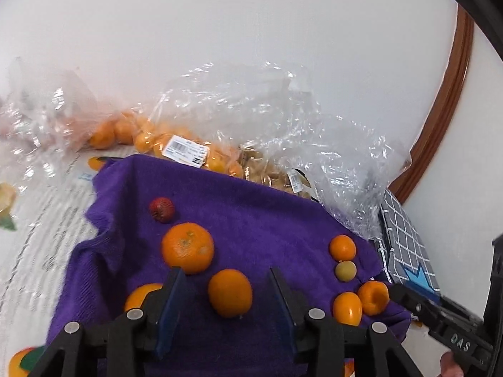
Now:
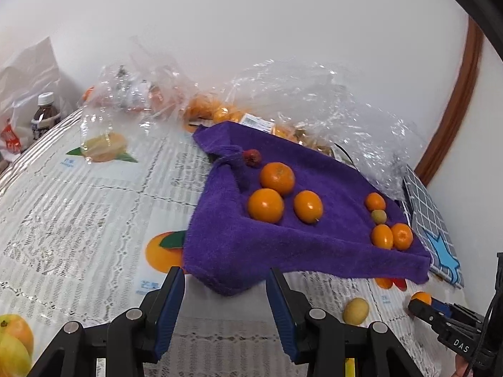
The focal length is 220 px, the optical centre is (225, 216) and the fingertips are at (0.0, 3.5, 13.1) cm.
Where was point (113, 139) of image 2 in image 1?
out of view
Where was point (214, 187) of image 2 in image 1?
[73, 291]
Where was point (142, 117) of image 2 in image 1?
[41, 156]
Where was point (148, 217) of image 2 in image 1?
[11, 322]
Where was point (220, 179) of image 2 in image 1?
[79, 277]
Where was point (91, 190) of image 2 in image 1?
out of view
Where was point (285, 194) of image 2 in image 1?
[197, 271]
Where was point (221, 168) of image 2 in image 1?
[82, 257]
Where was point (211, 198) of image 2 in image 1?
[68, 308]
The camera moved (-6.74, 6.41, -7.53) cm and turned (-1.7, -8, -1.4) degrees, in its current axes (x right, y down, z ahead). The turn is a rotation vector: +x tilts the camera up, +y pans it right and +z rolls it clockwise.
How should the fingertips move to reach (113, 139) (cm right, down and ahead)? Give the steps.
Match in image 1: out of view, so can't triangulate
Depth ≈ 22.5 cm
Right of the camera ≈ -13.3 cm
Down from the camera ≈ -9.1 cm
Offset = (right, down, depth) - fingertips = (-13.3, -9.1, 22.5) - (0.0, 3.5, 13.1) = (-13.3, -12.6, 9.4) cm
Between the fingers? no
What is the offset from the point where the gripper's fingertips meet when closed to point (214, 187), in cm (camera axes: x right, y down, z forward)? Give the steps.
Match in image 1: (73, 291)
Lens distortion: too large to triangulate
Depth ≈ 18.2 cm
Right of the camera = (x - centre x) × depth / focal length = (214 - 225) × 18.2 / 220 = -0.9 cm
Down from the camera = (y - centre y) × depth / focal length = (187 - 216) × 18.2 / 220 = -2.4 cm
Offset = (right, down, depth) - fingertips = (-0.9, -2.4, 18.2) - (0.0, 3.5, 13.1) = (-0.9, -5.9, 5.1) cm
Between the fingers? no
